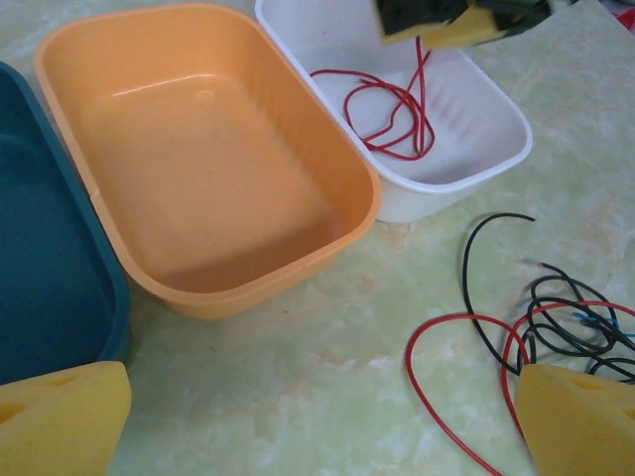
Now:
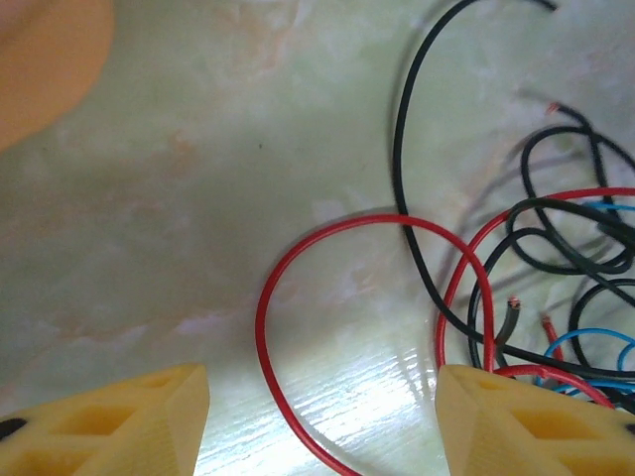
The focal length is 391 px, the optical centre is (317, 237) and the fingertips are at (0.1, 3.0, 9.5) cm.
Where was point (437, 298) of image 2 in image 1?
[498, 358]
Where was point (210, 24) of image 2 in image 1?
[375, 232]
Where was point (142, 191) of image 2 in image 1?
[351, 299]
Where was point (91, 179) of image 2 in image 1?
[331, 293]
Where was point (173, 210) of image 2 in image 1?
[364, 308]
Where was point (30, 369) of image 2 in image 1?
[307, 374]
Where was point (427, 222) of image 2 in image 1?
[487, 317]
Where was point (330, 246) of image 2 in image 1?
[438, 329]
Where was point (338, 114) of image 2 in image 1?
[434, 269]
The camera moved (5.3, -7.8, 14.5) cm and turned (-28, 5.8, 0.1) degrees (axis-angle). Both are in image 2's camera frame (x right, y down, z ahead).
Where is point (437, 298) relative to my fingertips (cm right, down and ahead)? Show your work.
Match in image 1: (498, 358)
Lens distortion: small
With the camera's turn undone = (498, 358) rotated by (28, -5.8, -0.1) degrees = (447, 161)
Parallax in y = 161 - 298 = -137 px
Pixels from centre = 161 - 237 = -76 px
Depth = (focal length * move down - pixels from centre * move ahead) / parallax = (391 * (-7.8) - (-76) * 14.5) / (-137) = (-3049.8 - (-1102)) / (-137) = -1947.8 / (-137) = 14.2 cm
Right of the camera = (x - centre x) * depth / focal length = (437 - 317) * 14.2 / 391 = 4.4 cm
Down from the camera = (y - centre y) * depth / focal length = (298 - 237) * 14.2 / 391 = 2.2 cm
Offset = (right, down, depth) - fingertips = (4.4, 2.2, 14.2) - (0.1, 3.0, 9.5) = (4.3, -0.8, 4.7) cm
Between the fingers? no
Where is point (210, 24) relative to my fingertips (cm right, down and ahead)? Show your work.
Match in image 1: (375, 232)
Lens distortion: small
With the camera's turn undone = (375, 232) rotated by (28, -5.8, -0.1) degrees = (339, 24)
Parallax in x = 339 - 210 = 129 px
Pixels from centre = 339 - 317 = 22 px
Depth = (focal length * move right - pixels from centre * move ahead) / parallax = (391 * 5.3 - 22 * 14.5) / 129 = (2072.3 - 319) / 129 = 1753.3 / 129 = 13.6 cm
Right of the camera = (x - centre x) * depth / focal length = (210 - 317) * 13.6 / 391 = -3.7 cm
Down from the camera = (y - centre y) * depth / focal length = (24 - 237) * 13.6 / 391 = -7.4 cm
Offset = (right, down, depth) - fingertips = (-3.7, -7.4, 13.6) - (0.1, 3.0, 9.5) = (-3.8, -10.4, 4.1) cm
Between the fingers? no
